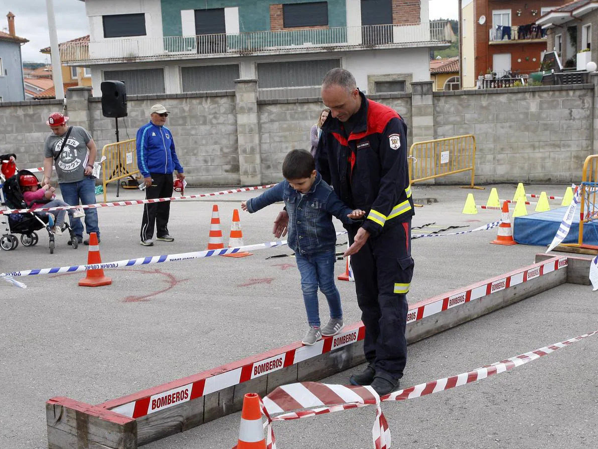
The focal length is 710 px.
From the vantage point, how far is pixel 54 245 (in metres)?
9.85

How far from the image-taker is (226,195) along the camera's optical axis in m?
17.9

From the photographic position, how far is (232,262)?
905 centimetres

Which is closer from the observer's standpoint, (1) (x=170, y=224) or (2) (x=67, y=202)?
(2) (x=67, y=202)

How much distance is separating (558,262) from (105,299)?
4.68 meters

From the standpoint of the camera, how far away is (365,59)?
3919 centimetres

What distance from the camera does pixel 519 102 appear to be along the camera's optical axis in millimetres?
18832

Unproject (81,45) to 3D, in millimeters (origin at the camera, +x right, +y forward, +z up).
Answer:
(-13259, 43303, 10916)

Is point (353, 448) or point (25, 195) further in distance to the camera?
point (25, 195)

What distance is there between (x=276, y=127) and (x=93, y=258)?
12.2 meters

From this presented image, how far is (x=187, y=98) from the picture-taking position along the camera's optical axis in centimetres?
1937

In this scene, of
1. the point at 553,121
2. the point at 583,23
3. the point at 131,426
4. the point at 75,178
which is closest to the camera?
the point at 131,426

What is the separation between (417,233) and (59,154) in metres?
5.50

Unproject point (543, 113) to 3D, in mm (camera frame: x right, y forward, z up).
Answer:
(6503, 18864, 2937)

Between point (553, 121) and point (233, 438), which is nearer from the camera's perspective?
point (233, 438)

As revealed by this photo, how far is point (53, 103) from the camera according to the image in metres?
19.6

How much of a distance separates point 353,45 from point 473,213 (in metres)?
27.4

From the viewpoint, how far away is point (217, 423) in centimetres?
407

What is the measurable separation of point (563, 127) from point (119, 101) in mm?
11555

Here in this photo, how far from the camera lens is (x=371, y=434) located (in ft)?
12.8

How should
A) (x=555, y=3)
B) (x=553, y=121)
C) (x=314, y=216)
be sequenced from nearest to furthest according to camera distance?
(x=314, y=216)
(x=553, y=121)
(x=555, y=3)

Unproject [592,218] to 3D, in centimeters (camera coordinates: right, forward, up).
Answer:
(372, 898, 7)

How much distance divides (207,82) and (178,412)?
38.4 m
